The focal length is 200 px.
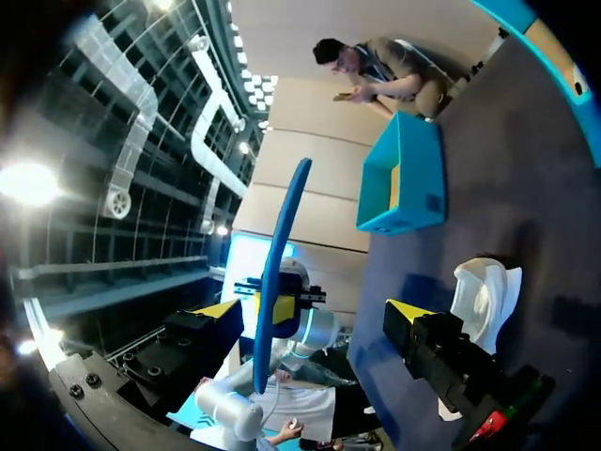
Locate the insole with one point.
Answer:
[277, 272]

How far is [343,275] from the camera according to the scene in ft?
6.837

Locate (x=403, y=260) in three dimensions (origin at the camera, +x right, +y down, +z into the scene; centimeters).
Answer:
(29.5, 9.8, 60.2)

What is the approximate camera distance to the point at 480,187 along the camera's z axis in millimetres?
291

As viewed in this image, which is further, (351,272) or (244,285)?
(351,272)

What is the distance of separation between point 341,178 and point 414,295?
2030 mm

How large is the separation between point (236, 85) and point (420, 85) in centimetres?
620.5

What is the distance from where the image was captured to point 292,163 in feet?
7.646

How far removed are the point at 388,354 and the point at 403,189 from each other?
51.2 cm

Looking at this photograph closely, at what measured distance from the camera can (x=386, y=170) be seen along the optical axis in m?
0.796

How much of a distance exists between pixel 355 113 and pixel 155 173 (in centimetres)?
462.8

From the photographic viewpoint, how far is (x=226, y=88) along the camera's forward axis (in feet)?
14.816

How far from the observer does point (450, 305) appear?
331 millimetres

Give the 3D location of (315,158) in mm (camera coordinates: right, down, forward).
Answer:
(13, -904, 2348)

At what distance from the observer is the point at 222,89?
13.871 ft

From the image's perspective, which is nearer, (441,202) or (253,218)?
(441,202)

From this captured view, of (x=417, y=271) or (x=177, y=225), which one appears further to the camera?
(x=177, y=225)

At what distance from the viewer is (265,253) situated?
1.894m
